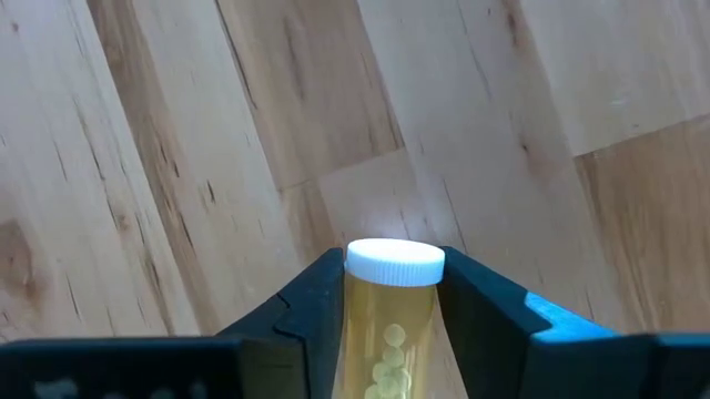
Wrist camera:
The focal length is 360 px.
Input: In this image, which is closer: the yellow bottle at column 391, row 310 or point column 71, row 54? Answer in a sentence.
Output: Looking at the yellow bottle at column 391, row 310 and point column 71, row 54, what sits nearer the lens is the yellow bottle at column 391, row 310.
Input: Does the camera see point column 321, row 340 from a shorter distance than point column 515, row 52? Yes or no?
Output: yes
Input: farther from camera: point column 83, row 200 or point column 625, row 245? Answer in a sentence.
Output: Out of point column 83, row 200 and point column 625, row 245, the one further from the camera is point column 83, row 200.
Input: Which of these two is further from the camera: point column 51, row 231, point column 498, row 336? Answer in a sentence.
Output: Looking at point column 51, row 231 and point column 498, row 336, the one further back is point column 51, row 231.
